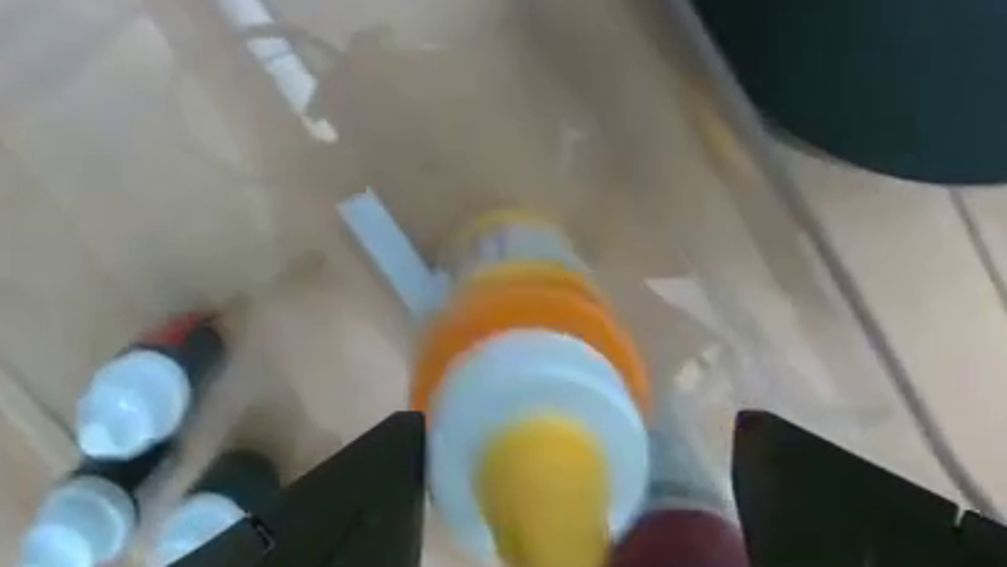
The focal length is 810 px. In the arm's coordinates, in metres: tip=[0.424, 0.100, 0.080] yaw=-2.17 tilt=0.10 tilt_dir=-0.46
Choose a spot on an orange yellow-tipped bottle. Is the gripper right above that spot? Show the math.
Orange yellow-tipped bottle: at (530, 427)
Spot straight below the gripper: (597, 460)
Gap right in the image: about -0.010 m
Gap up in the image: about 0.010 m
Image right, in the arm's axes = (cos(yaw), sin(yaw)) = (cos(-2.17), sin(-2.17)) = (-0.564, -0.826)
Image up, in the arm's axes = (-sin(yaw), cos(yaw)) = (0.826, -0.564)
Move = gap right * image right + gap up * image up = -0.010 * (-0.564, -0.826) + 0.010 * (0.826, -0.564) = (0.014, 0.003) m
Target = tip + move = (0.424, 0.100) + (0.014, 0.003) = (0.438, 0.103) m
Distance to move = sqrt(0.014^2 + 0.003^2) = 0.014 m
Lined up (within 0.02 m)? 0.014 < 0.02, so yes
